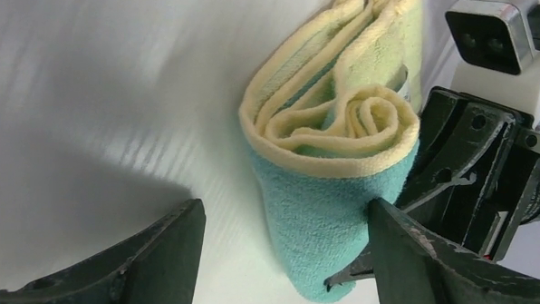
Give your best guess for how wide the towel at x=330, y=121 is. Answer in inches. About 2.3 inches across.
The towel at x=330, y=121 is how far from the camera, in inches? Maybe 5.7 inches.
